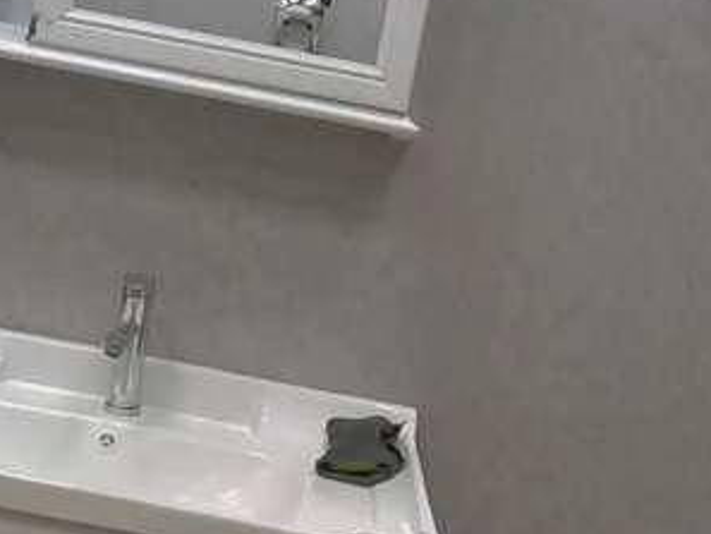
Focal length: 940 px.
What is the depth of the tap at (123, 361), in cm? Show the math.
True span ~ 17.0 cm
Opposite edges: (117, 412), (135, 274)
Apparent span = sqrt((135 - 117)**2 + (412 - 274)**2) = 139 px
Depth = focal length * true span / apparent span = 940 * 17.0 / 139 = 115.0 cm
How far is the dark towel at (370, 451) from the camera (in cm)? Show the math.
True span ~ 8.2 cm
Opposite edges: (326, 451), (398, 451)
Apparent span = 398 - 326 = 72 px
Depth = focal length * true span / apparent span = 940 * 8.2 / 72 = 107.1 cm
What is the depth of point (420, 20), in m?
1.02
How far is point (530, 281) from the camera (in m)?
1.17
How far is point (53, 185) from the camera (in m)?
1.19
